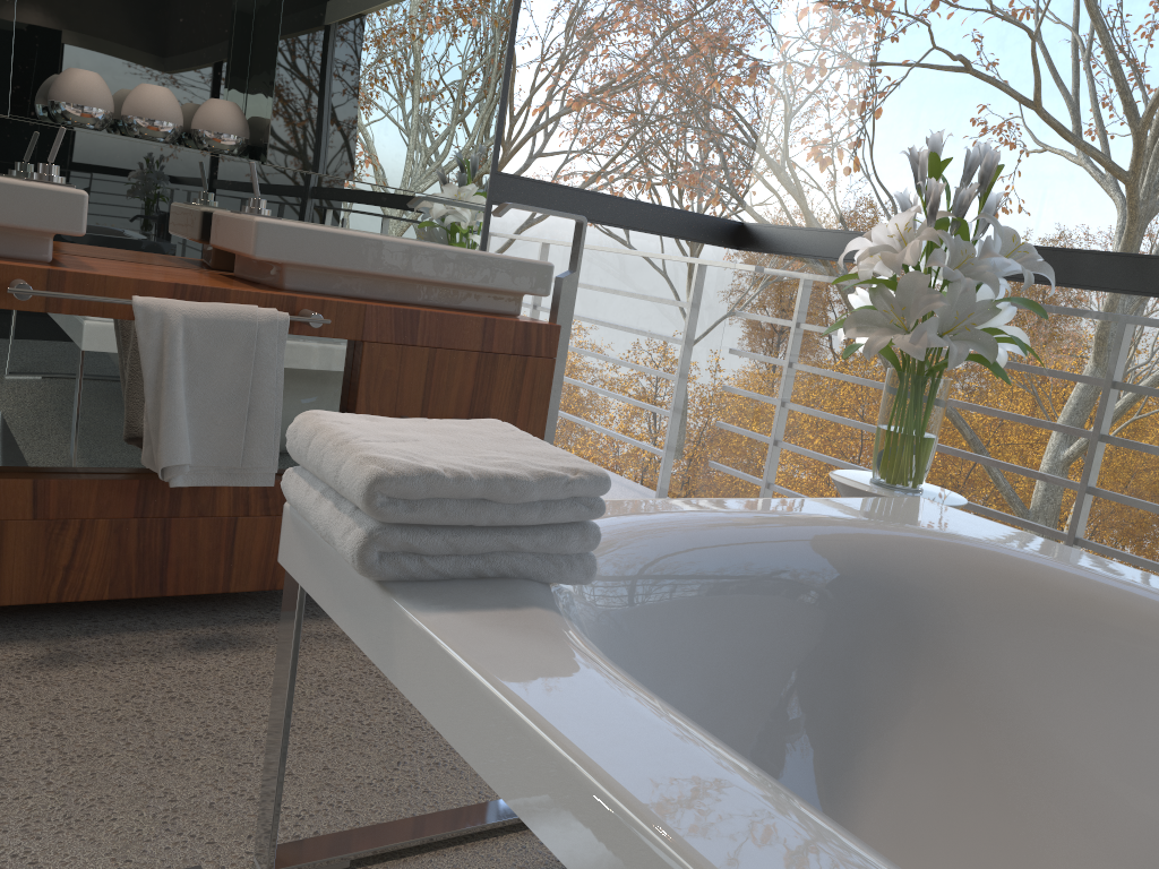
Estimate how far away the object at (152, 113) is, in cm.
238.4
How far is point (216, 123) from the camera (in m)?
2.409
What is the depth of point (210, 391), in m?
1.926
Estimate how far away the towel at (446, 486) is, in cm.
123.3
